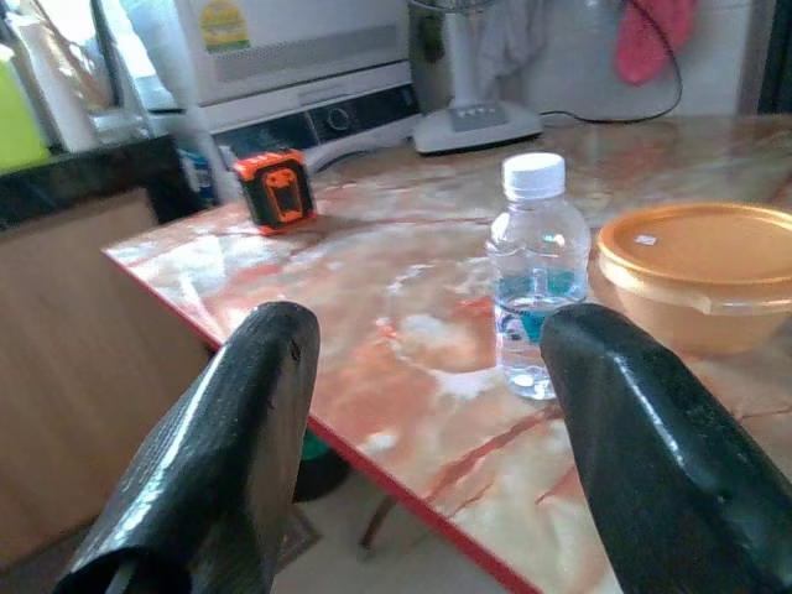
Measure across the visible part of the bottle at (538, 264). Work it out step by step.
Physical span: about 13.7 cm
Edge pixels: (538, 152), (538, 400)
Apparent span = 400 - 152 = 248 px
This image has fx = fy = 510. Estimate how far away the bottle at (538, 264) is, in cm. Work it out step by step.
Distance = focal length * physical span / apparent span = 510 * 13.7 / 248 = 28.2 cm
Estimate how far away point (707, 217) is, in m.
0.352
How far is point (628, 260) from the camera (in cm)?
30.3
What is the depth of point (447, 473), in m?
0.254
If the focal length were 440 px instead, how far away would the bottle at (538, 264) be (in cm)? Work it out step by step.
Distance = focal length * physical span / apparent span = 440 * 13.7 / 248 = 24.3 cm
